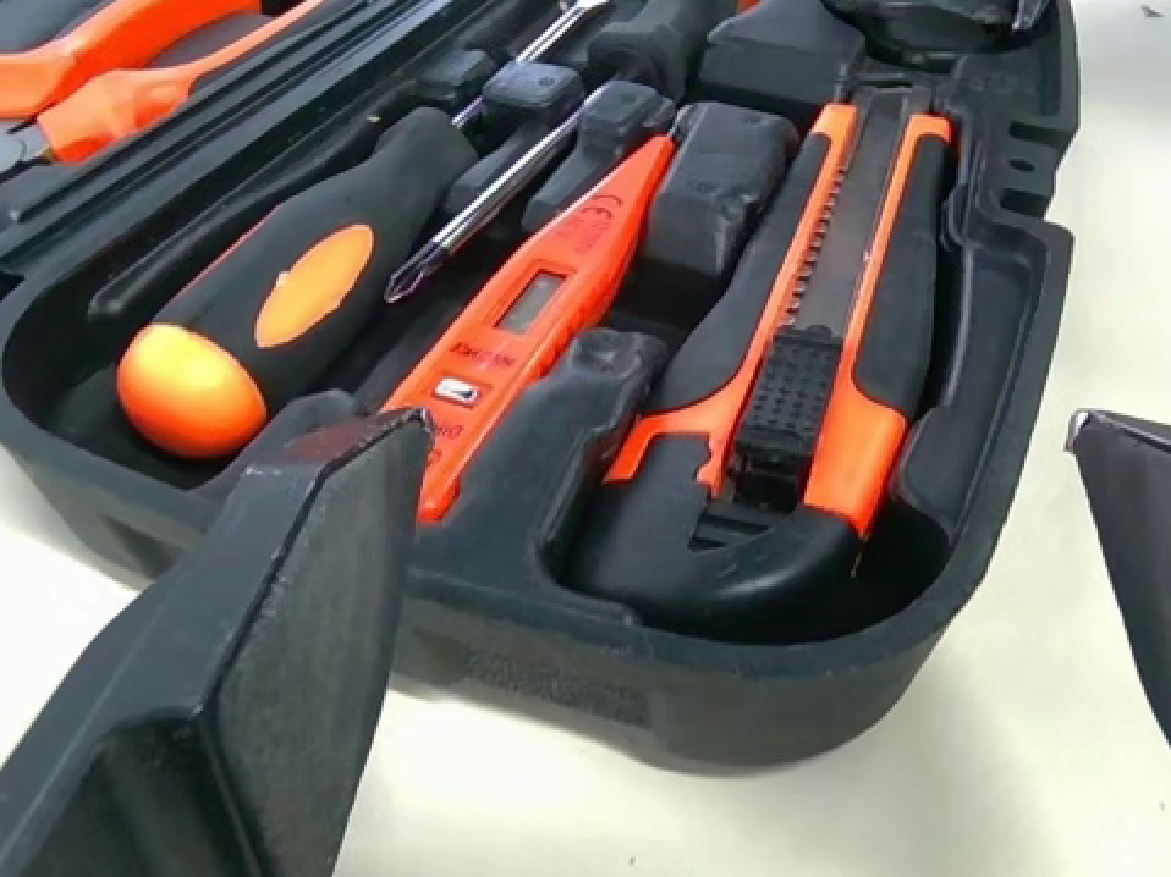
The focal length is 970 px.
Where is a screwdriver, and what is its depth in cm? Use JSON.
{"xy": [255, 328], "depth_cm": 14.1}
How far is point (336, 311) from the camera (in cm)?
15.1
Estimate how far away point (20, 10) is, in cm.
21.1
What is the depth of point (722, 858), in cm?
11.1
